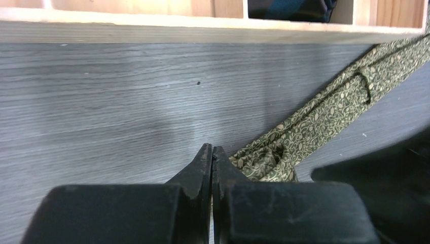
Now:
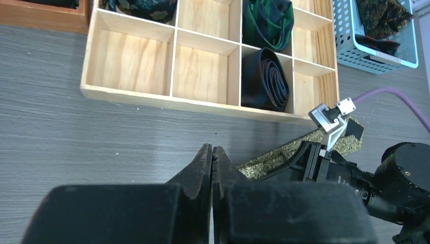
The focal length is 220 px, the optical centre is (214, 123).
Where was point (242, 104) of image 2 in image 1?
[250, 15]
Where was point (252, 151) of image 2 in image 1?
[267, 104]
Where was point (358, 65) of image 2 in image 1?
out of view
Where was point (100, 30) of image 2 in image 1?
out of view
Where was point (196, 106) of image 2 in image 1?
[140, 31]
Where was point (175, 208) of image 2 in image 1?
on the gripper
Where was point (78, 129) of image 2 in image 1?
out of view
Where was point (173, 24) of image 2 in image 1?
out of view
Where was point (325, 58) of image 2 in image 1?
out of view
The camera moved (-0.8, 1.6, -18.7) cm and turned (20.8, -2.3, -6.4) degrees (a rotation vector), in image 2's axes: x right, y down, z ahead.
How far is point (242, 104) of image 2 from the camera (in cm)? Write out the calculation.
In image 1: (250, 15)
Lens distortion: small
Without the rotation = (250, 15) rotated by (-20.8, 2.3, 6.4) degrees = (262, 106)
Disparity in x = 262 - 242 = 20 px
Pixels from centre = 262 - 214 = 48 px
Depth = (focal length × move right - pixels from centre × move ahead) / disparity = (220 × (-0.8) - 48 × (-18.7)) / 20 = (-176 - (-897.6)) / 20 = 721.6 / 20 = 36.1 cm
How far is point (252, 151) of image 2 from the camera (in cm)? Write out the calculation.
In image 1: (267, 104)
Lens distortion: small
Without the rotation = (267, 104) rotated by (-20.8, 2.3, 6.4) degrees = (276, 193)
Disparity in y = 193 - 151 = 42 px
Pixels from centre = 193 - 123 = 70 px
Depth = (focal length × move down - pixels from centre × move ahead) / disparity = (220 × 1.6 - 70 × (-18.7)) / 42 = (352 - (-1309)) / 42 = 1661 / 42 = 39.5 cm
